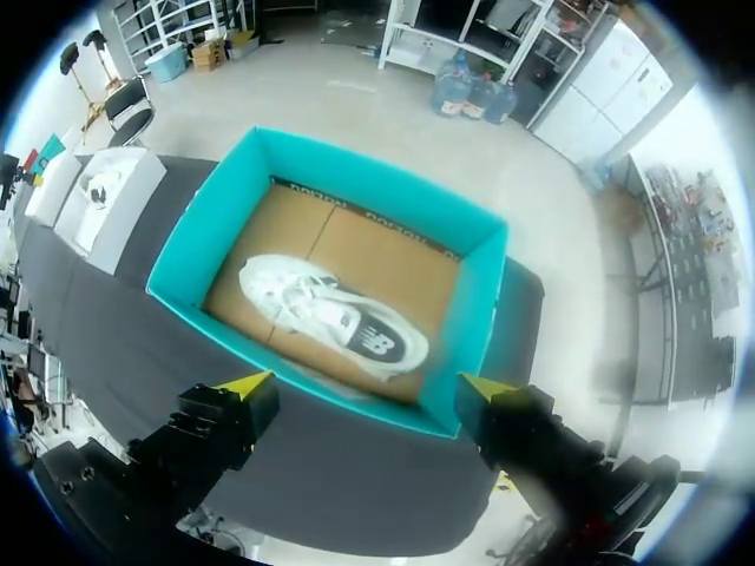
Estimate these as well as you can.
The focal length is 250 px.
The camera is forty centimetres above the work surface.
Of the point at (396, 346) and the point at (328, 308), the point at (396, 346) is lower.
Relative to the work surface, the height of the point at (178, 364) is zero centimetres.
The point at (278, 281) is eight centimetres above the work surface.
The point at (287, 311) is nine centimetres above the work surface.
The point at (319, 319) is nine centimetres above the work surface.
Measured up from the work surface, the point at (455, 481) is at zero centimetres.
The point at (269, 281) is eight centimetres above the work surface.
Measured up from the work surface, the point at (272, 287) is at eight centimetres.
